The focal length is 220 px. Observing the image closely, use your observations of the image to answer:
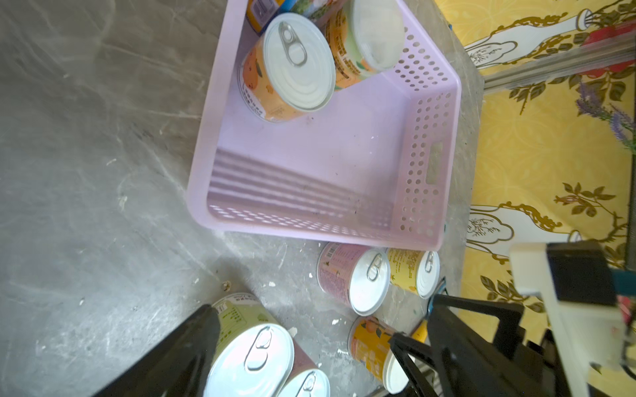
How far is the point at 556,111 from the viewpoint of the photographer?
0.585 m

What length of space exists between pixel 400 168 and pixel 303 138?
210 millimetres

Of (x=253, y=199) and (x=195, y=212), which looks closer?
(x=195, y=212)

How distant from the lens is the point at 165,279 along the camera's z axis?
0.631 ft

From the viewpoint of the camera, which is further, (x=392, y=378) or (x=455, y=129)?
(x=455, y=129)

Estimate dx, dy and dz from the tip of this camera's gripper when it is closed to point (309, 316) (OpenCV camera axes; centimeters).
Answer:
(-1.3, 10.2, 19.7)

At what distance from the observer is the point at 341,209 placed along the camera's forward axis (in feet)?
1.039

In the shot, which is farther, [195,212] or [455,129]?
[455,129]

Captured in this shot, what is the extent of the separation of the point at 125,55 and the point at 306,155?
0.179 metres

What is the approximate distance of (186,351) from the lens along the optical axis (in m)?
0.079

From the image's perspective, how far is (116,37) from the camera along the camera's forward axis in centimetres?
16.6

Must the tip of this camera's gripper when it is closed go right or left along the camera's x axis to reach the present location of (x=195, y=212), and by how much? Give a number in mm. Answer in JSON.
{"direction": "left", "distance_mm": 73}

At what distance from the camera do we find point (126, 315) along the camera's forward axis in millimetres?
177

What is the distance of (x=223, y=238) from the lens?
0.221 metres

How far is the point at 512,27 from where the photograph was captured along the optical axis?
52.4cm

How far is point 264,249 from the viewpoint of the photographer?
0.249 meters

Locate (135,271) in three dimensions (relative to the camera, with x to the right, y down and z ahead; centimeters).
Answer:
(-14.9, 6.0, 18.0)

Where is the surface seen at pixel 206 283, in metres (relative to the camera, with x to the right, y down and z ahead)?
(-0.109, 0.081, 0.213)

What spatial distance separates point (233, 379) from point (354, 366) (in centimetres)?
25.2

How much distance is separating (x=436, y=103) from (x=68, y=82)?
436 mm

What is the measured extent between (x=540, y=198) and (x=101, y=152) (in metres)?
0.850

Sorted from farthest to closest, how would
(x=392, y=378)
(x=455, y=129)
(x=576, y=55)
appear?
(x=576, y=55)
(x=455, y=129)
(x=392, y=378)

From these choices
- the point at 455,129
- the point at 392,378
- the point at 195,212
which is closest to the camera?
the point at 195,212

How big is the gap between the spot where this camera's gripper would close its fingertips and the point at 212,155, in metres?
0.105

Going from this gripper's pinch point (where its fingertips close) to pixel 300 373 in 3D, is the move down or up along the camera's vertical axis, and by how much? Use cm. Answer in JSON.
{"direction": "down", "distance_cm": 11.1}

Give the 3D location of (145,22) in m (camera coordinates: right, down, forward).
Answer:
(-0.139, -0.127, 0.176)

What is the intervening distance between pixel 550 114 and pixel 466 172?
268 millimetres
